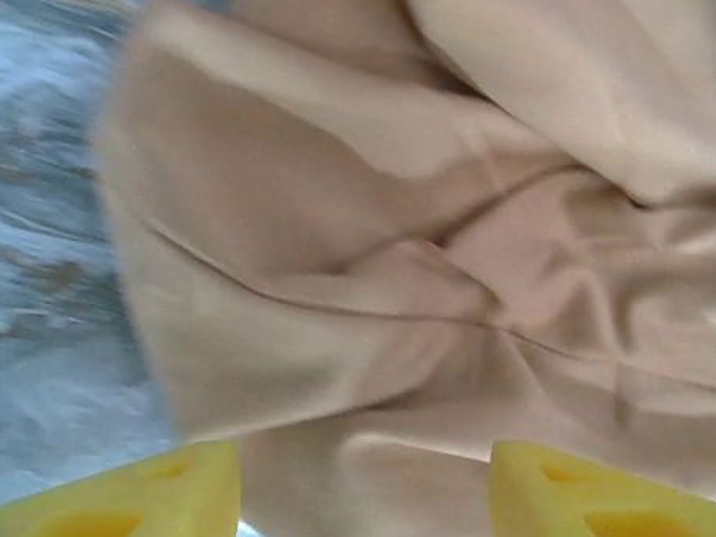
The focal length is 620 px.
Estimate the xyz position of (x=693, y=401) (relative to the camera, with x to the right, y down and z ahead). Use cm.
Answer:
(7.7, 3.1, 14.4)

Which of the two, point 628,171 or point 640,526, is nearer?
point 640,526

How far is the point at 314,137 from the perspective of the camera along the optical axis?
11.4 centimetres

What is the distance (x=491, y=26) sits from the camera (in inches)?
4.22

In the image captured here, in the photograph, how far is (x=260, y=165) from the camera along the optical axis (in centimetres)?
11.1

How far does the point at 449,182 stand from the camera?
123 mm

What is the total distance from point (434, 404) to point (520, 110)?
60 millimetres

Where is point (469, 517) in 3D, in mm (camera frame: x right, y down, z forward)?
(23, 51, 129)

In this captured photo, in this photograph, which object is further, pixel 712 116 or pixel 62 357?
pixel 712 116

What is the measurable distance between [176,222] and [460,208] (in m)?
0.055

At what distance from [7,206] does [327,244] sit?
0.055m

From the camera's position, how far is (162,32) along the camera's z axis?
3.97 inches

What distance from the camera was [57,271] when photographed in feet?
0.347

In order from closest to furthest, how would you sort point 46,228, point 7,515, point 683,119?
point 7,515, point 46,228, point 683,119

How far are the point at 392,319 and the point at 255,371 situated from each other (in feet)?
0.091

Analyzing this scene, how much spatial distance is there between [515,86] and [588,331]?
2.24 inches

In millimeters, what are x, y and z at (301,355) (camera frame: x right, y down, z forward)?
(-10, 16, 115)

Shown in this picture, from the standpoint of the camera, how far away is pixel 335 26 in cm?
11.1

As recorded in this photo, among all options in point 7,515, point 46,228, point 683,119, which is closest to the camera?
point 7,515

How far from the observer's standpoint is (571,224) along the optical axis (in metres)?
0.132

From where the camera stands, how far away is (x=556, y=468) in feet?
0.266
